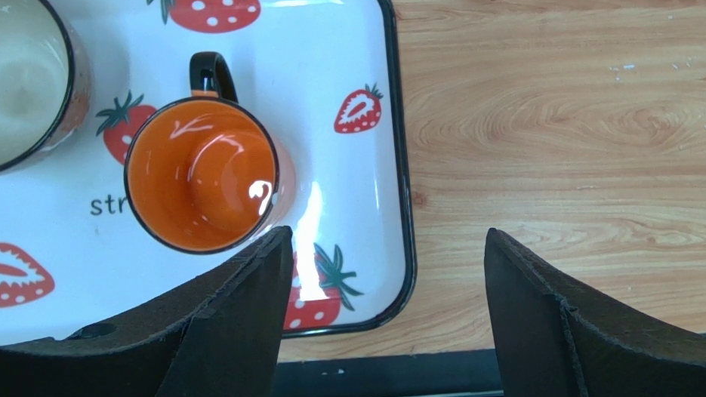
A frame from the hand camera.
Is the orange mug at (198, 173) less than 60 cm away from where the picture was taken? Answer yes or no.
Yes.

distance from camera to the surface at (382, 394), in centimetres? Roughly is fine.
38 cm.

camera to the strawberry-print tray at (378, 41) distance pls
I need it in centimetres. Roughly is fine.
36 cm.

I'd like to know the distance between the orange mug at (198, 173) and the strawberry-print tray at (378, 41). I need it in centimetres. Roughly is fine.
16 cm.

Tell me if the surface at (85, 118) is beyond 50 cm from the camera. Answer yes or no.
No.

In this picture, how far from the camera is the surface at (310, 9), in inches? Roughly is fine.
14 in.

